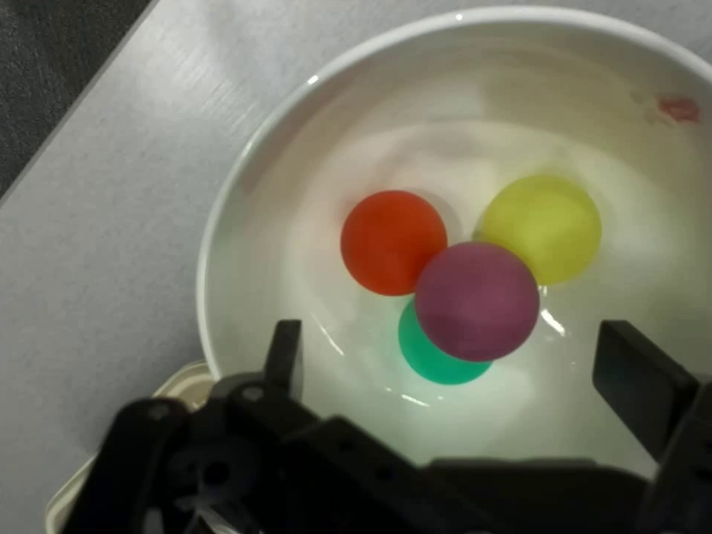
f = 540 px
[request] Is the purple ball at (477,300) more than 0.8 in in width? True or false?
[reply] True
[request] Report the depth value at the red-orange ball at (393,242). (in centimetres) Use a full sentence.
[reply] The camera is separated from the red-orange ball at (393,242) by 20.1 cm.
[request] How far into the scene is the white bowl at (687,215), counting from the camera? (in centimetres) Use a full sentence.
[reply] Looking through the camera, the white bowl at (687,215) is about 17.7 cm away.
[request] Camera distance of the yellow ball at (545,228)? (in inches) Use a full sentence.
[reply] The camera sees the yellow ball at (545,228) at a depth of 7.7 in.
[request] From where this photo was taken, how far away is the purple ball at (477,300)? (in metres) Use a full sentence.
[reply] The camera sees the purple ball at (477,300) at a depth of 0.181 m.
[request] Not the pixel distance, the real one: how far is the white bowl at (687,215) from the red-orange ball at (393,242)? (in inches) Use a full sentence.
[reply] Between the white bowl at (687,215) and the red-orange ball at (393,242), the distance is 3.8 in.
